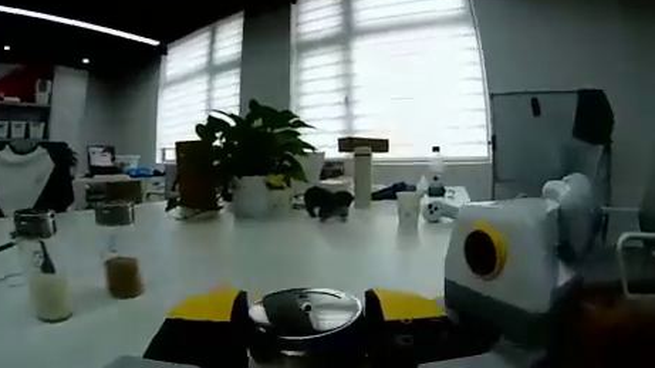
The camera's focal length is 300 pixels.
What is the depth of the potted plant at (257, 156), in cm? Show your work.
True span ≈ 29.0 cm
Edges: (215, 173), (301, 139)
Span in pixels = √((301 - 215)² + (173 - 139)²) = 92 px
Depth = focal length · true span / span in pixels = 300 · 29.0 / 92 = 94.6 cm
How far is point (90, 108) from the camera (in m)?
4.018
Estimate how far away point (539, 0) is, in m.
1.602
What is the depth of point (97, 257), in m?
0.423
